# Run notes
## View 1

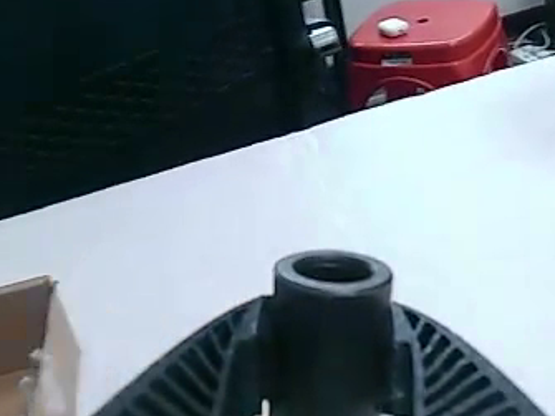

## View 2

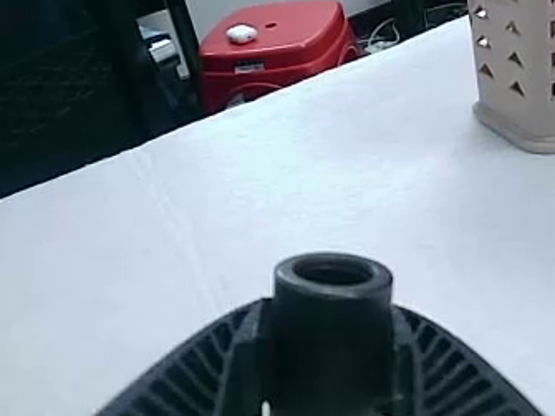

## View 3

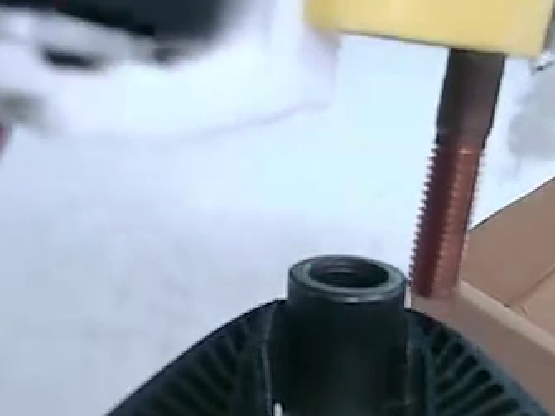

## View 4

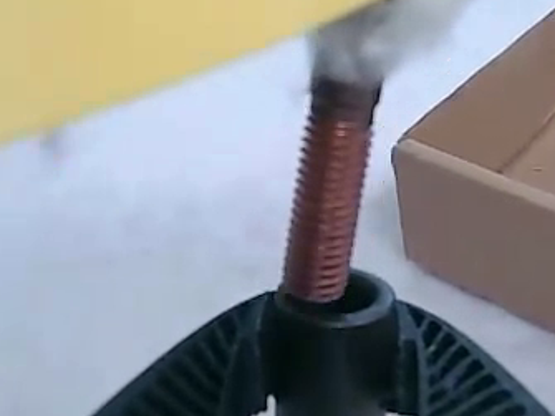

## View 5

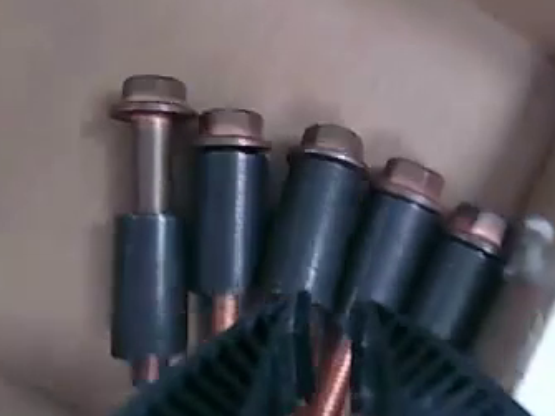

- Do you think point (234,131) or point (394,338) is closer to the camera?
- Point (394,338).
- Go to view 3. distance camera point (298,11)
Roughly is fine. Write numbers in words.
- Sixty-eight millimetres.
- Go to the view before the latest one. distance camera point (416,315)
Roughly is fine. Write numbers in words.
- One hundred nineteen millimetres.
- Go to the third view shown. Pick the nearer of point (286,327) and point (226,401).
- Point (226,401).
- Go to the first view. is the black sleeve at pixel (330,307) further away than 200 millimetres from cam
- No.
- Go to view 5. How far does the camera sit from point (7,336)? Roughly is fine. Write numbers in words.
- One hundred ninety-four millimetres.
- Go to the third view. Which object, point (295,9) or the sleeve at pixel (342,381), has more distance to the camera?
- The sleeve at pixel (342,381).
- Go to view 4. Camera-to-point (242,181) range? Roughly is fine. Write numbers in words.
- Two hundred sixty-four millimetres.
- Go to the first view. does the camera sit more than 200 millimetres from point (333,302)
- No.
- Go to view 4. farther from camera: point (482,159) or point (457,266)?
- Point (482,159).
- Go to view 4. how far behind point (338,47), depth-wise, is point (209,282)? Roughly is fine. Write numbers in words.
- One hundred twenty-nine millimetres.
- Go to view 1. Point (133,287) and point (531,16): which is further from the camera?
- Point (531,16).
